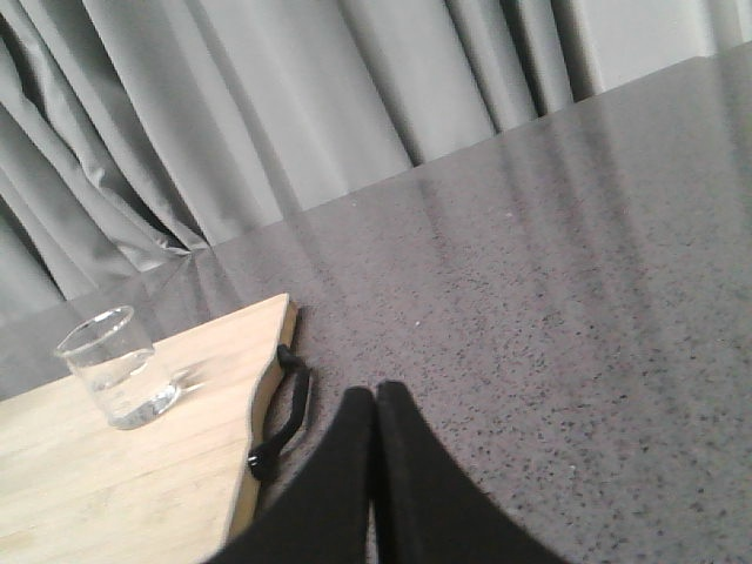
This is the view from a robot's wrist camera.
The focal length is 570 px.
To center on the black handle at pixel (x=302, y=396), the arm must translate left.
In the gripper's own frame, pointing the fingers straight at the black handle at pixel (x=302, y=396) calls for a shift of 0.041 meters to the left and 0.106 meters down.
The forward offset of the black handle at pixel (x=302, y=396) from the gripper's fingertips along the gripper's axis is 0.175 meters.
